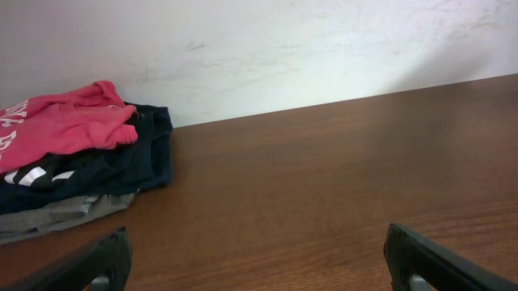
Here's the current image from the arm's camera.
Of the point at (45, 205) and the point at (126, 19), the point at (45, 205) is lower.
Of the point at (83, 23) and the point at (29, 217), the point at (83, 23) is higher.
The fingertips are 17 cm off the tabletop.
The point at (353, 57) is 10 cm above the tabletop.
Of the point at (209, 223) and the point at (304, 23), the point at (209, 223) is lower.
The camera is 25 cm above the tabletop.
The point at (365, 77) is 5 cm above the tabletop.
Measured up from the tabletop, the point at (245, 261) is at 0 cm.
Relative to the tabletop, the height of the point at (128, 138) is 8 cm.
